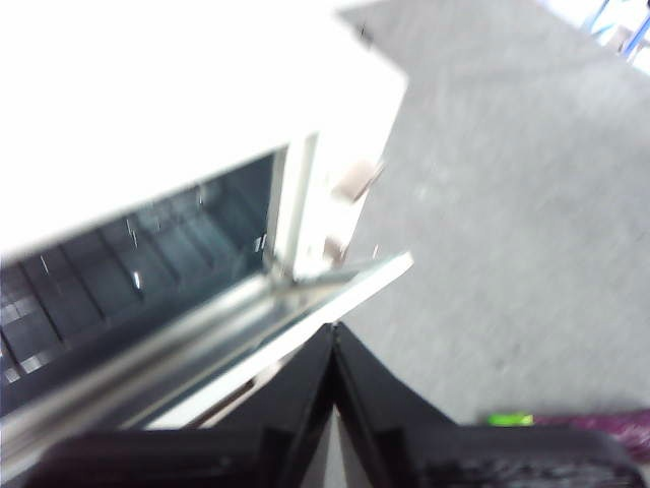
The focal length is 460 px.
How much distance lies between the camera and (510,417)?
37.8 centimetres

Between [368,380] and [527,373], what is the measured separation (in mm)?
362

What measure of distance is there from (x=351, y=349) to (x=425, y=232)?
387mm

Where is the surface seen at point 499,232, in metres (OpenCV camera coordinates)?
(0.180, -0.014, 0.500)

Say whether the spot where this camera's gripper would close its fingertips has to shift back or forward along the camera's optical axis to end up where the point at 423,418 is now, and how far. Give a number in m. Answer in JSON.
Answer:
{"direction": "back", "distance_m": 0.044}

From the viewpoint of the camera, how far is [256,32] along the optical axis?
0.900 ft

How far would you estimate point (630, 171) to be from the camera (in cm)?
60.0

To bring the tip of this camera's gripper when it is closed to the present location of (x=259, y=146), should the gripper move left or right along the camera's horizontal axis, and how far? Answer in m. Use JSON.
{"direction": "left", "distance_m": 0.037}

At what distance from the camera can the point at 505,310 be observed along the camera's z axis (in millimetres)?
441

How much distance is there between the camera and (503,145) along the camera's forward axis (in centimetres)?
59.0

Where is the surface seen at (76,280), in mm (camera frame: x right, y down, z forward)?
(-183, 25, 331)

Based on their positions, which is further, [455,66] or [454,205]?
[455,66]

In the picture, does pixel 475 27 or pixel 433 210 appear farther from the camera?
pixel 475 27

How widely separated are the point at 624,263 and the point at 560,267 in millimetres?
81

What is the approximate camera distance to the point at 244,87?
24.3 cm

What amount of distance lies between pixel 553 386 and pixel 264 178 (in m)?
0.307

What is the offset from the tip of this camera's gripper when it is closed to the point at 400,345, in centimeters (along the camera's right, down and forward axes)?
(5.8, 5.8, 28.0)

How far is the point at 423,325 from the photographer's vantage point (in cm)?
41.8

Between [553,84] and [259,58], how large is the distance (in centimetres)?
58.7

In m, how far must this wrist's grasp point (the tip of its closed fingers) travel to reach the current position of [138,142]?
0.145

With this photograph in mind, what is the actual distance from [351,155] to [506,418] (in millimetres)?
254

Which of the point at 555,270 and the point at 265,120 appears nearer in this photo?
the point at 265,120

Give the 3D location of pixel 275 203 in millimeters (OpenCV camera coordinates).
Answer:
(-36, -26, 287)

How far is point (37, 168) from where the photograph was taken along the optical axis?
0.192m

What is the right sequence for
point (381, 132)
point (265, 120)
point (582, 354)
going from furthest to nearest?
point (582, 354), point (381, 132), point (265, 120)

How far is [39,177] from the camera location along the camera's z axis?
189 mm

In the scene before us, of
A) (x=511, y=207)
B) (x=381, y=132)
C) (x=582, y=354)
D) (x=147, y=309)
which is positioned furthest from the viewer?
(x=511, y=207)
